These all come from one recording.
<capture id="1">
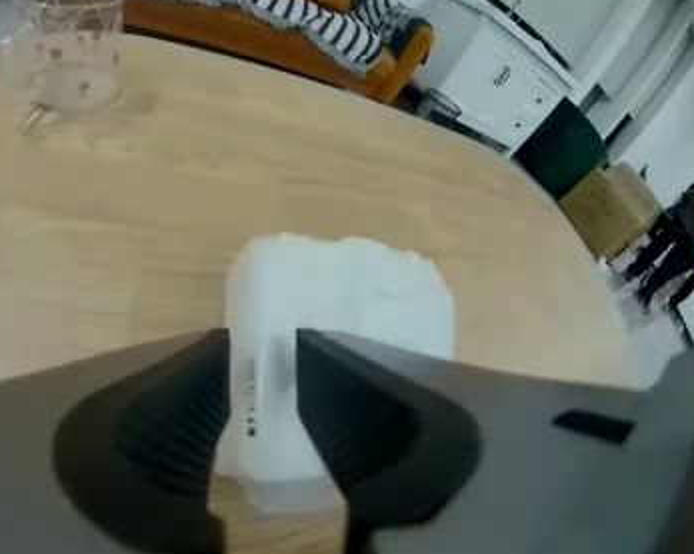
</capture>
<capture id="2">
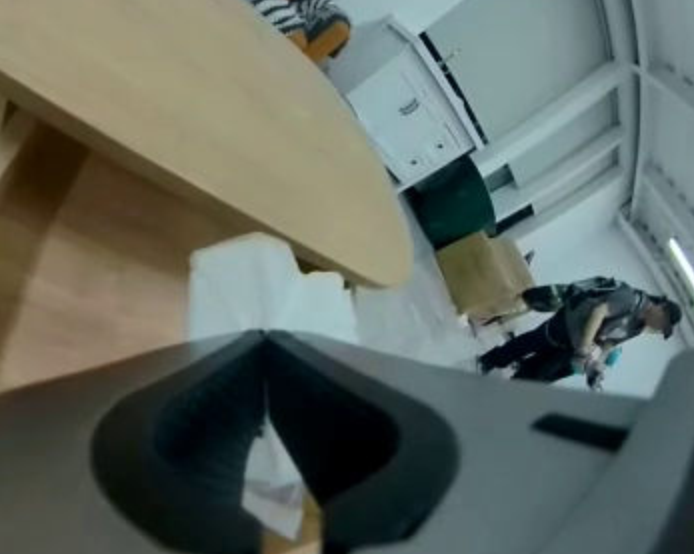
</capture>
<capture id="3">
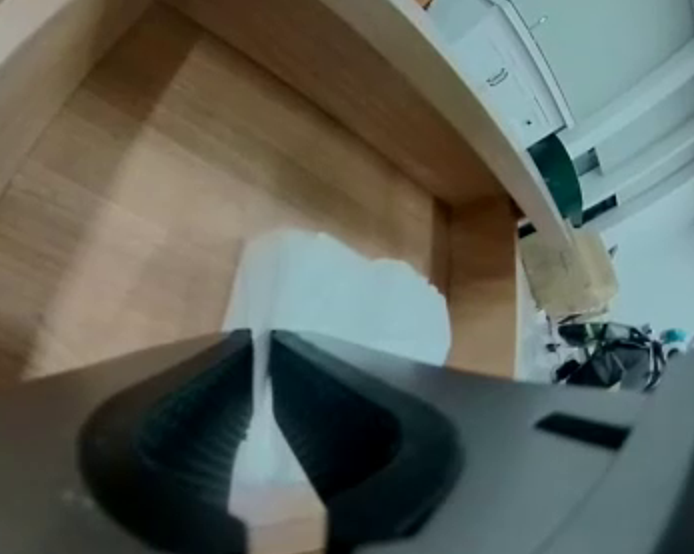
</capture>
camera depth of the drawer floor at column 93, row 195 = 94 millimeters
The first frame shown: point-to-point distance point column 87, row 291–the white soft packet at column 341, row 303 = 125 millimeters
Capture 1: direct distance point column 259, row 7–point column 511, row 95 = 1589 millimeters
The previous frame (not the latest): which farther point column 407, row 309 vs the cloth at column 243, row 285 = Point column 407, row 309
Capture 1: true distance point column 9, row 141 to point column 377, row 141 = 369 millimeters
